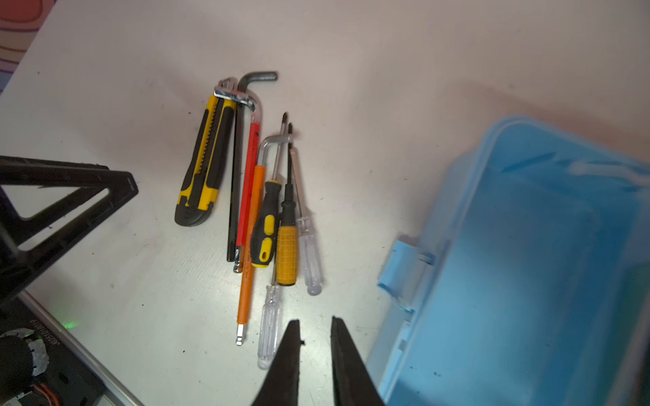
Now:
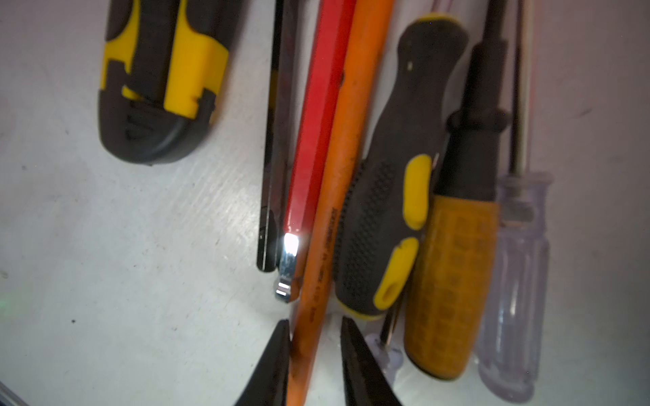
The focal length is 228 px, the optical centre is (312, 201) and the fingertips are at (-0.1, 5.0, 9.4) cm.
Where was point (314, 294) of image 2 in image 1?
[246, 267]
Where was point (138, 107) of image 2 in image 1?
[189, 208]
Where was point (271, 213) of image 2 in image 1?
[231, 241]
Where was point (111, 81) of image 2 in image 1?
[181, 201]
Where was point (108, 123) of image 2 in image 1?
[178, 214]
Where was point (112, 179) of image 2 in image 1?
[172, 235]
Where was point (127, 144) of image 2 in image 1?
[184, 220]
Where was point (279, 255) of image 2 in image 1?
[234, 255]
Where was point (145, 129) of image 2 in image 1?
[191, 215]
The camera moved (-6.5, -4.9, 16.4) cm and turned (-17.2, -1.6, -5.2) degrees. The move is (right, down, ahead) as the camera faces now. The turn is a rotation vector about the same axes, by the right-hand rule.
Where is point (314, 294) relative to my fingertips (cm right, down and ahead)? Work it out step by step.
In image 1: (246, 267)
Lens distortion: small
Corrected for the turn = (246, 267) rotated by (17.2, 1.6, 5.2) degrees = (253, 191)
Shift in y = 191 - 294 = -103 px
Pixels from centre = 191 - 201 = -10 px
Depth = (focal length * move down - pixels from centre * move ahead) / shift = (228 * (-4.9) - (-10) * 16.4) / (-103) = (-1117.2 - (-164)) / (-103) = -953.2 / (-103) = 9.3 cm
Right of the camera: about 0.1 cm
Down from the camera: about 3.6 cm
Offset = (right, down, depth) - fingertips = (0.1, 3.6, 9.3) - (-0.1, 5.0, 9.4) = (0.2, -1.4, -0.1) cm
Would the fingertips close on that exact spot? maybe
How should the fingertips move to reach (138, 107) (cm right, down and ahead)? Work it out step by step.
In image 1: (189, 208)
Lens distortion: small
Corrected for the turn = (189, 208) rotated by (17.2, 1.6, 5.2) degrees = (195, 127)
Shift in x = 195 - 138 = 57 px
Pixels from centre = 195 - 312 = -117 px
Depth = (focal length * move right - pixels from centre * move ahead) / shift = (228 * (-6.5) - (-117) * 16.4) / 57 = (-1482 - (-1918.8)) / 57 = 436.8 / 57 = 7.7 cm
Right of the camera: about -5.9 cm
Down from the camera: about -3.0 cm
Offset = (right, down, depth) - fingertips = (-5.9, -3.0, 7.7) - (-0.1, 5.0, 9.4) = (-5.8, -8.0, -1.7) cm
Would the fingertips close on that exact spot? no
